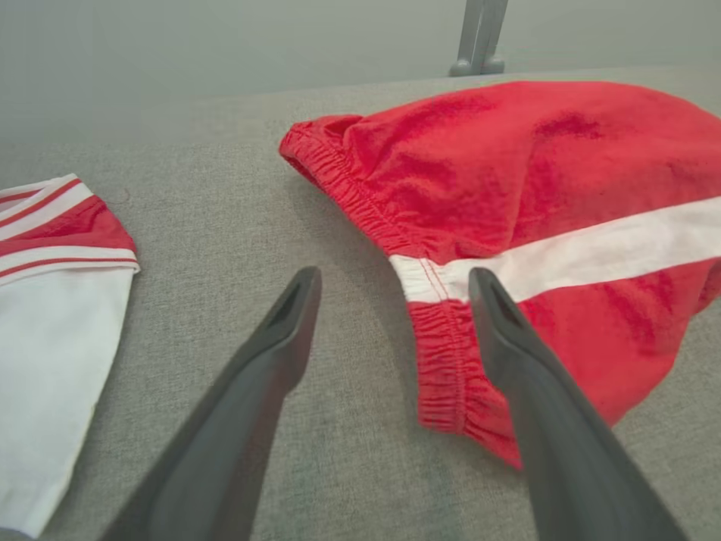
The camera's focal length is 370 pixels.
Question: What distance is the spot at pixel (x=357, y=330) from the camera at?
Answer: ~19.2 centimeters

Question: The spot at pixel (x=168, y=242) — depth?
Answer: ~22.9 centimeters

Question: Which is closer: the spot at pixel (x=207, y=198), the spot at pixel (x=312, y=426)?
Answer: The spot at pixel (x=312, y=426)

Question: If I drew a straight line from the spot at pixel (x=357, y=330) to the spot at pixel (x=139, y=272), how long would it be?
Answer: ~13.0 centimeters

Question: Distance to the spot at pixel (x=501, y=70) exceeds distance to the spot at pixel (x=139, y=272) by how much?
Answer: ~45.7 centimeters

